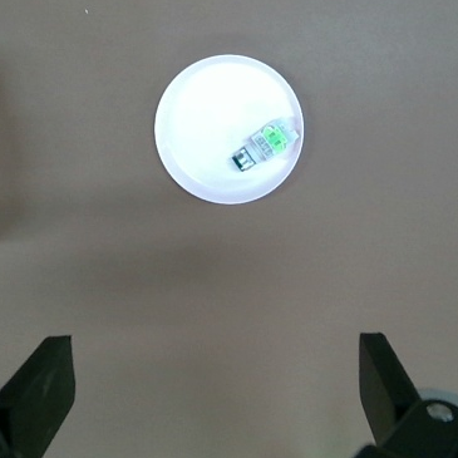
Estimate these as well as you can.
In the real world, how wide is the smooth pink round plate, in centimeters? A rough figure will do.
About 19 centimeters
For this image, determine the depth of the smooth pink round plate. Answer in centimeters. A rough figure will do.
About 61 centimeters
